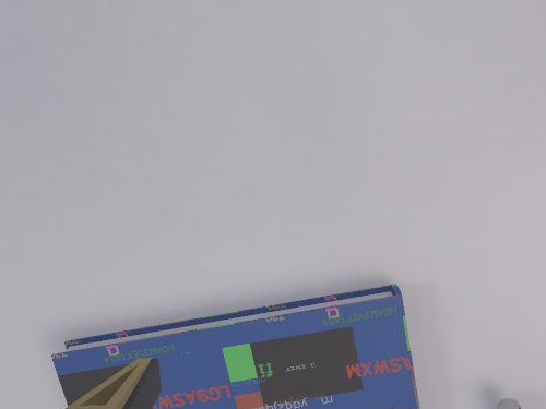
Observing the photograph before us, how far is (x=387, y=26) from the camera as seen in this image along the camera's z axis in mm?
144

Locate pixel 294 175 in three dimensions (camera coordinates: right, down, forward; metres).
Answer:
(0.007, -0.010, 0.156)

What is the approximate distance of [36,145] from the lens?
161 mm

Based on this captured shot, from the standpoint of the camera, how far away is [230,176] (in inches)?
6.22

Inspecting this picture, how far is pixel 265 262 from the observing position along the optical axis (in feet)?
0.538

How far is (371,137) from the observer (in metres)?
0.152

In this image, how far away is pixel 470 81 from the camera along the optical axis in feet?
0.477

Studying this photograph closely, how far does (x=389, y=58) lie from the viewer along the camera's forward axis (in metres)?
0.146

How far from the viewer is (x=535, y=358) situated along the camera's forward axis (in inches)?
6.48

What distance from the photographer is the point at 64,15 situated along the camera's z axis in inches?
5.93
